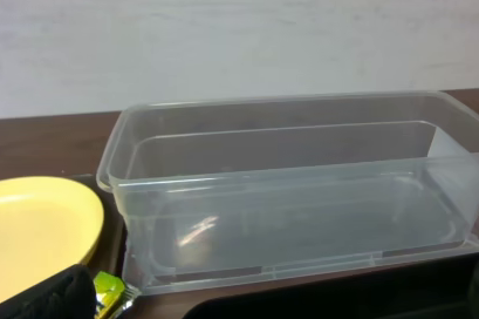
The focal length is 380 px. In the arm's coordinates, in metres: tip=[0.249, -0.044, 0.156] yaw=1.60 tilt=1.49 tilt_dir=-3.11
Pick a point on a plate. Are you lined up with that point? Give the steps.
Plate: pixel (0, 235)
Going straight down, the gripper lands: below the image
Error right in the image ≈ -0.247 m
Error up in the image ≈ 0.193 m
Image right, in the arm's axes = (cos(yaw), sin(yaw)) = (cos(1.60), sin(1.60)) = (-0.029, 1.000)
Image up, in the arm's axes = (-sin(yaw), cos(yaw)) = (-1.000, -0.029)
Move = error right × image right + error up × image up = -0.247 × (-0.029, 1.000) + 0.193 × (-1.000, -0.029) = (-0.186, -0.253) m
Goal = tip + move = (0.249, -0.044) + (-0.186, -0.253) = (0.063, -0.297) m
Length of the move = √((-0.186)² + (-0.253)²) = 0.314 m
Lined up (within 0.02 m)? 0.314 ≥ 0.02, so no
